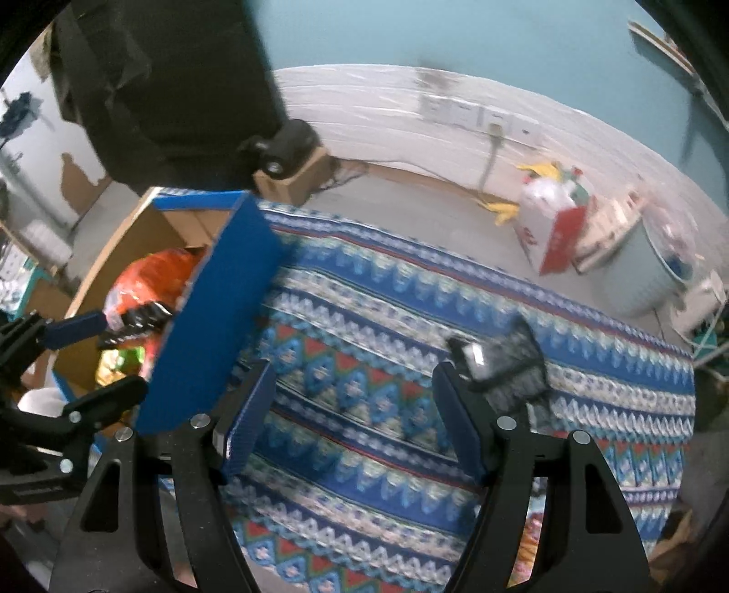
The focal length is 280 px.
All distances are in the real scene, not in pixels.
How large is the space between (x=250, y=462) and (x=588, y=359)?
0.380m

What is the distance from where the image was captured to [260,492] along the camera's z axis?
218mm

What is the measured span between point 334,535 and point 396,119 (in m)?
0.932

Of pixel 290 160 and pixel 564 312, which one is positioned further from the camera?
pixel 290 160

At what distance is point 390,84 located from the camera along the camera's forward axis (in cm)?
61.9

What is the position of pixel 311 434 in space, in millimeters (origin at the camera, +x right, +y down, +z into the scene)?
(-40, 135, 249)

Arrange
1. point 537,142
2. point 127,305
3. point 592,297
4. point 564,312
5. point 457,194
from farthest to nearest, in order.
point 457,194 > point 592,297 > point 537,142 > point 564,312 > point 127,305

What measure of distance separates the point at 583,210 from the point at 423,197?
20.28 inches

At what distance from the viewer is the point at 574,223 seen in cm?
48.7

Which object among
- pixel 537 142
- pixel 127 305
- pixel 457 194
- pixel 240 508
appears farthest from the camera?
pixel 457 194

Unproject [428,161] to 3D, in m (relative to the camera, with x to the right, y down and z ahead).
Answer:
(0.243, -0.425, 0.803)

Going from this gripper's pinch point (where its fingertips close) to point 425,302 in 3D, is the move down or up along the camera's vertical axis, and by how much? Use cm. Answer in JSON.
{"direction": "up", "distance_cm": 2.9}

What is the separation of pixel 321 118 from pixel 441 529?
1.065 meters

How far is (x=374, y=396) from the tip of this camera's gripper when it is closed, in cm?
14.9

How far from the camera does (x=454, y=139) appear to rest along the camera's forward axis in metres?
0.688

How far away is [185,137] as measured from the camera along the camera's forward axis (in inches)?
23.05

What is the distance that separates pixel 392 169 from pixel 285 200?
0.383 m

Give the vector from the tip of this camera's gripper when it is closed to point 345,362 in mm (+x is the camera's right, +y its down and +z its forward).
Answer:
(-9, 31, 149)

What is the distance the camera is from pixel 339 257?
32.0 cm

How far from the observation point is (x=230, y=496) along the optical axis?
211 mm

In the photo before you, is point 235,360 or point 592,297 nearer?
point 235,360

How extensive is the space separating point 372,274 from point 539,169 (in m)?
0.561

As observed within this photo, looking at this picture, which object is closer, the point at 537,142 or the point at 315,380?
the point at 315,380

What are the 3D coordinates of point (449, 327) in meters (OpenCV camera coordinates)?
(0.102, 0.034, 0.282)

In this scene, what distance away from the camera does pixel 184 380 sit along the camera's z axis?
212mm

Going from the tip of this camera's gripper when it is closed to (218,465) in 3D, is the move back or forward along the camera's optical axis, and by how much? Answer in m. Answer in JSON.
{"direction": "back", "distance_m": 0.070}

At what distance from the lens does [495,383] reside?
204 mm
